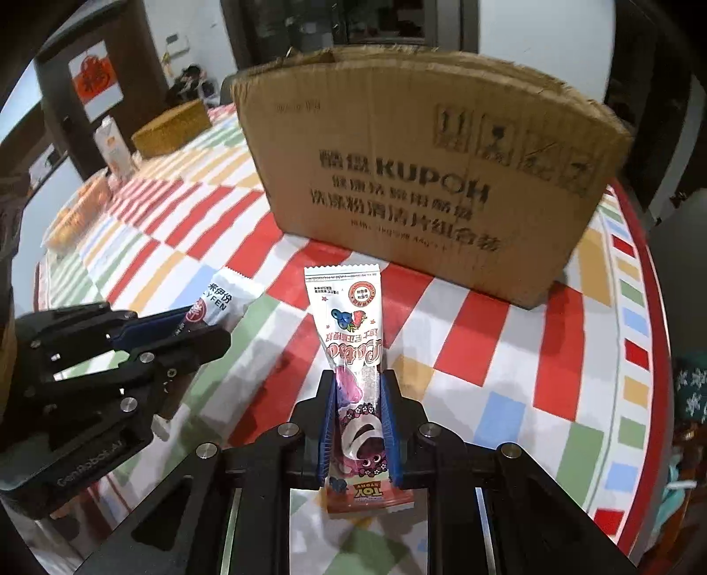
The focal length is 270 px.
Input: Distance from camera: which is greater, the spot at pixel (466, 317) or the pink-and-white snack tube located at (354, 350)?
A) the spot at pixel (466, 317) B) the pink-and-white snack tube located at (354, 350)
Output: A
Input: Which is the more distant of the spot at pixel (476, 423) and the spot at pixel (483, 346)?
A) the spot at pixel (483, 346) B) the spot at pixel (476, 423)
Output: A
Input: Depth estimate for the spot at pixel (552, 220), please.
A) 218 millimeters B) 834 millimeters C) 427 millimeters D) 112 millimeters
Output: D
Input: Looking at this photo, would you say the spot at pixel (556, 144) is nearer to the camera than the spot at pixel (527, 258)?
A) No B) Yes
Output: B
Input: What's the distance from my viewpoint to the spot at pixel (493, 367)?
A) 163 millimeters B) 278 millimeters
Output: A
